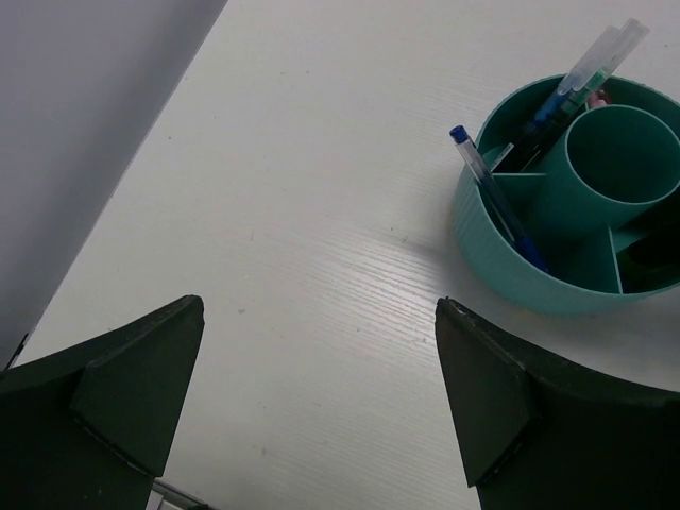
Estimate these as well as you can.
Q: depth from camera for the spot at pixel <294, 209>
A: 35.7 cm
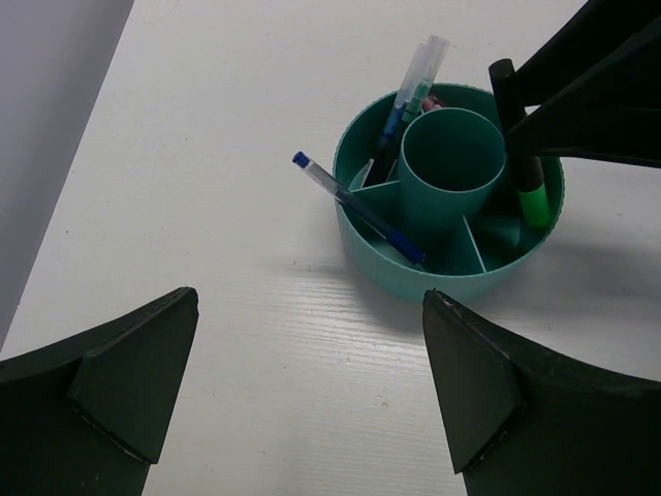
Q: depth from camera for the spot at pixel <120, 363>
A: 9.6 cm
